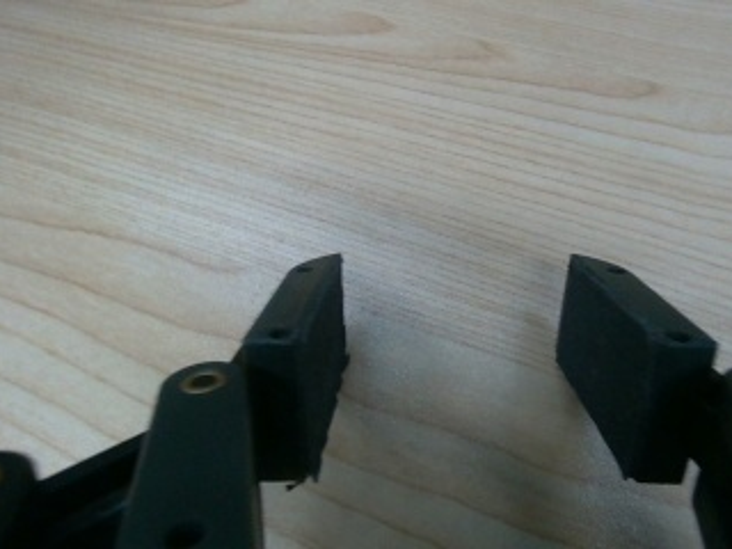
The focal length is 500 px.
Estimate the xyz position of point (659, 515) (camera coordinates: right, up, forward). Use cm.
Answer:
(5.7, -4.7, 9.1)

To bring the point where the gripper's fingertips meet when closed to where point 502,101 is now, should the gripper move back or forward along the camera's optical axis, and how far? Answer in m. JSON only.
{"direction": "forward", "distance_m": 0.031}

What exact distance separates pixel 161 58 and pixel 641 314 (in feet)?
0.518

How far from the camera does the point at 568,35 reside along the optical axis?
0.153m

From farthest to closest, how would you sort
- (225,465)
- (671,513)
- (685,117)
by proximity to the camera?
(685,117) > (671,513) > (225,465)

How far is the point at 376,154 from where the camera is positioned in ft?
0.449

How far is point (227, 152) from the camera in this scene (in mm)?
142

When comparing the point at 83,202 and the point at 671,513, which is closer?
the point at 671,513

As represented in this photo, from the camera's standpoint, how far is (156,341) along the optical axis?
0.117m

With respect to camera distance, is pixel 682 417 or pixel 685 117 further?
pixel 685 117

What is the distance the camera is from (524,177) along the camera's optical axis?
12.9 cm

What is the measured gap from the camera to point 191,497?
4.9 cm

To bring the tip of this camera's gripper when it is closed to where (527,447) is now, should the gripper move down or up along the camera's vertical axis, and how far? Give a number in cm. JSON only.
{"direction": "down", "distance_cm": 2.9}

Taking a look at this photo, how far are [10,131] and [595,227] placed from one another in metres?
0.166

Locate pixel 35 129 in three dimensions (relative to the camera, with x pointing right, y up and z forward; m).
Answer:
(-0.095, 0.042, 0.151)

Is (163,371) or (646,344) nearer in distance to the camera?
(646,344)

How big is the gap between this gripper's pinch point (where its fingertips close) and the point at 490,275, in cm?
1.5

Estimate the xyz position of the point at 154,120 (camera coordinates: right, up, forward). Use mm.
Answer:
(-61, 45, 150)

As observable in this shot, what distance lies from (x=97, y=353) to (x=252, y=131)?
7.1 centimetres

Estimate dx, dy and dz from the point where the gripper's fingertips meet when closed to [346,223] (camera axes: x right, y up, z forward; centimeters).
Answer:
(-2.2, 2.0, 1.6)

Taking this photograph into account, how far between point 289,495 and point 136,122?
0.113 metres

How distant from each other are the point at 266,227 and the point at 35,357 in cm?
5.9

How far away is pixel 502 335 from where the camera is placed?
0.363 feet

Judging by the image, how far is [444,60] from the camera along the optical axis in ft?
0.498

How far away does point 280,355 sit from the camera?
0.067 meters

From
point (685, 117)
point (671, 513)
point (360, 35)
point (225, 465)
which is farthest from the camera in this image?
point (360, 35)
